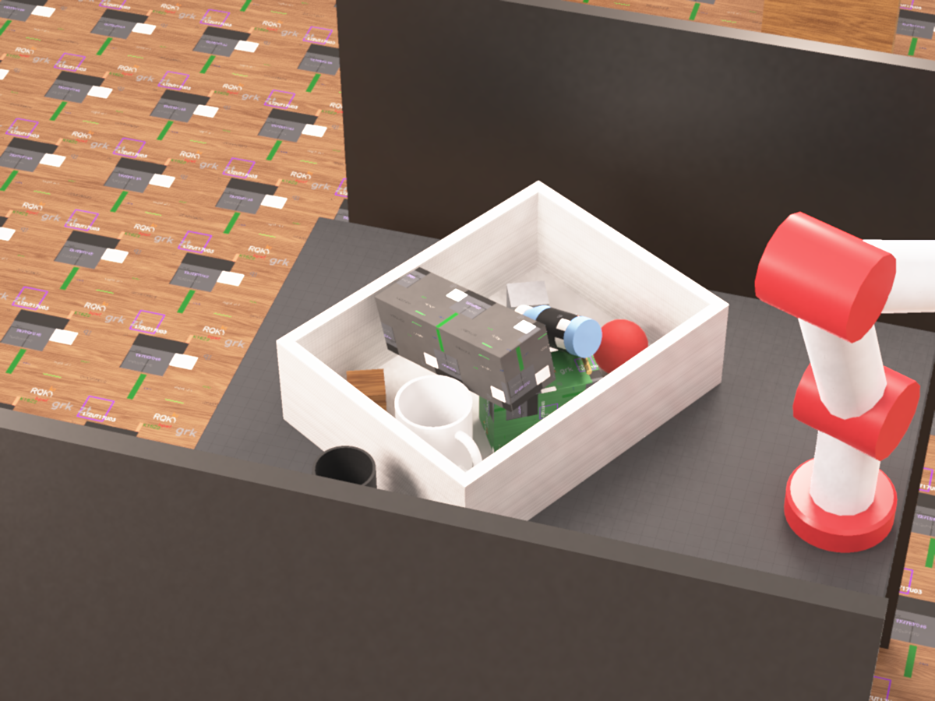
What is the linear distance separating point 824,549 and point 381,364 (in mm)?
556

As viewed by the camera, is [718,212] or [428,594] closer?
[428,594]

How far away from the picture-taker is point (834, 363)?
2106 mm

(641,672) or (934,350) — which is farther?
(934,350)

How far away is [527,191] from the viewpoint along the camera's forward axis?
101.78 inches

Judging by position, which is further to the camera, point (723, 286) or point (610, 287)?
point (723, 286)

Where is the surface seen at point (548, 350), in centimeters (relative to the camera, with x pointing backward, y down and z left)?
(-235.1, 0.0, -8.7)

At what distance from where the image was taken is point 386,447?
232.9 centimetres

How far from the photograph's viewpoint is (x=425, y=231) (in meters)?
2.88

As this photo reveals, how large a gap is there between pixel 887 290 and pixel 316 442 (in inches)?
28.11

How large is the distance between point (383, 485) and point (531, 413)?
0.18 m

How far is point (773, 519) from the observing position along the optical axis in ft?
7.77

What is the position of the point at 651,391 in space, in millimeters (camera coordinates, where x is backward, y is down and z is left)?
(-2416, 45, -202)

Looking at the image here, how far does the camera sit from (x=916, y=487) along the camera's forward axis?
115.63 inches

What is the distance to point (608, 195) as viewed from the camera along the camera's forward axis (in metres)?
2.75

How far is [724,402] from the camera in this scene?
2497mm

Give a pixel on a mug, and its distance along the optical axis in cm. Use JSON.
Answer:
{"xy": [440, 417], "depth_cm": 243.4}

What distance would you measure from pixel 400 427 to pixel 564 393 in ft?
0.67
